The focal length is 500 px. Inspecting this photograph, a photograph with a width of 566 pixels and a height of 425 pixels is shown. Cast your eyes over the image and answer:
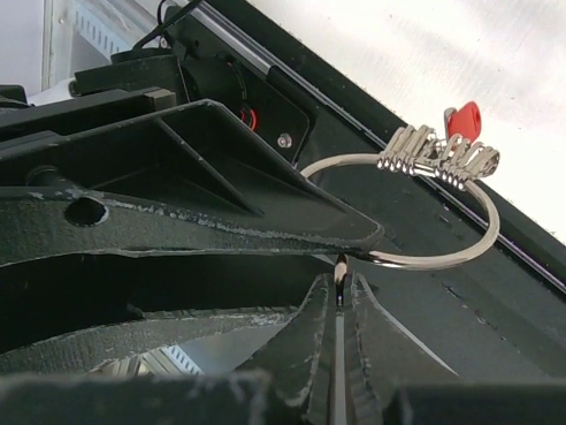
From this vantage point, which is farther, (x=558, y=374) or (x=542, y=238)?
(x=558, y=374)

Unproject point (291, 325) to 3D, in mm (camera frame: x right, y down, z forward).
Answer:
(2, 22, 99)

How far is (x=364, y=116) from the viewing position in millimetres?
418

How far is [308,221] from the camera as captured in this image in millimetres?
148

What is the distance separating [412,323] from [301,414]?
433 mm

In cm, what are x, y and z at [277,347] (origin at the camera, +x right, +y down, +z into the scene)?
(-0.1, 2.4, 8.9)

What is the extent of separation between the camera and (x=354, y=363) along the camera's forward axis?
0.081 m

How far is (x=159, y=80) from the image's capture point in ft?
1.367

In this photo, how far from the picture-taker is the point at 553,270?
354mm

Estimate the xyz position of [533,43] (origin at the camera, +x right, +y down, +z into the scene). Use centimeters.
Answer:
(16.5, -11.2, 31.0)

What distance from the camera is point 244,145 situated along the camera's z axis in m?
0.173

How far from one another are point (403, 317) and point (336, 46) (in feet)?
0.818

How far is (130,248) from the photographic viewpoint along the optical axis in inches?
5.53

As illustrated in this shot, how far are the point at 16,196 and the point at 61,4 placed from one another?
60.2 centimetres

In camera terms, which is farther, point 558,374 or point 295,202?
point 558,374

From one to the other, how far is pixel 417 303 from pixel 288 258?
30.0cm

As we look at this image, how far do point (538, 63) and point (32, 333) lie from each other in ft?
1.043

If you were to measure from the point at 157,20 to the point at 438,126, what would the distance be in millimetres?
326

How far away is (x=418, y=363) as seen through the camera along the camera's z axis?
0.077 meters

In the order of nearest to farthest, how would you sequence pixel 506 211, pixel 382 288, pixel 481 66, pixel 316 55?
pixel 481 66 < pixel 506 211 < pixel 316 55 < pixel 382 288

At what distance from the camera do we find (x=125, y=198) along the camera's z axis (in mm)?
136

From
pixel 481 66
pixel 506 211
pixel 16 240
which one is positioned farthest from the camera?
pixel 506 211

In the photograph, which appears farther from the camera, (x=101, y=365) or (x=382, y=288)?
(x=382, y=288)
